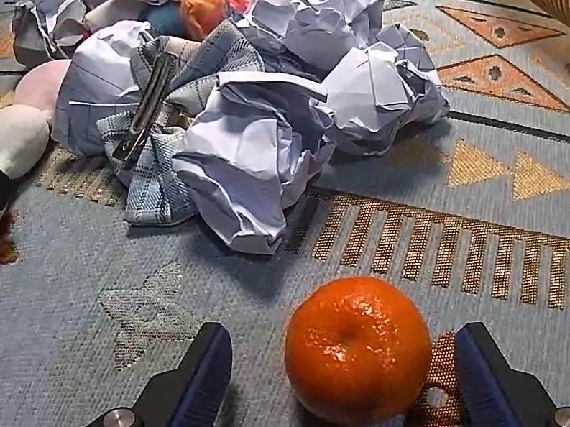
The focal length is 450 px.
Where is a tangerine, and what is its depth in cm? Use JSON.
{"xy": [356, 351], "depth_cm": 10.0}
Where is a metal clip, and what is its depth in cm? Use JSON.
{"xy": [151, 109], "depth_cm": 16.8}
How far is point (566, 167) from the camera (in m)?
0.18
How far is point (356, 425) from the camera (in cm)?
10.1
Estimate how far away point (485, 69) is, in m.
0.22
